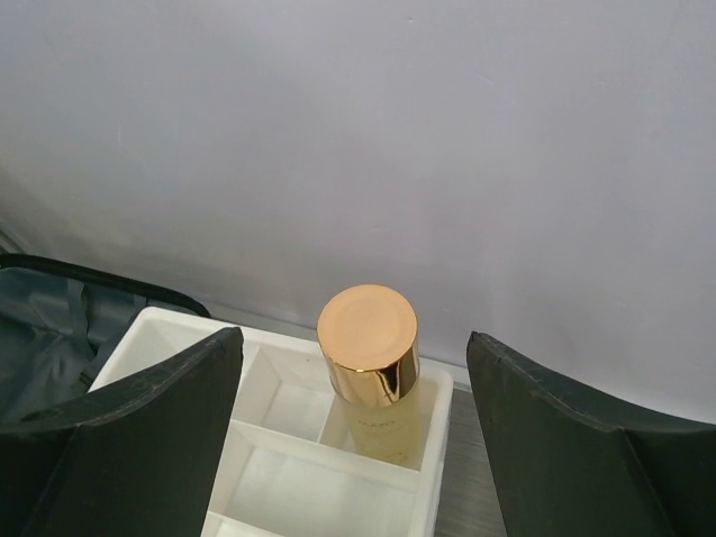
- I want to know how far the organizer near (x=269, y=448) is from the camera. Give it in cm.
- 29.8 cm.
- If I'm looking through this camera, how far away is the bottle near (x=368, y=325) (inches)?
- 7.0 in.
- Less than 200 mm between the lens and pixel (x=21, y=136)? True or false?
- False.
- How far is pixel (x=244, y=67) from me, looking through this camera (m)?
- 0.324 m.
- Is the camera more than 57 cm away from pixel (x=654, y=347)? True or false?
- False.
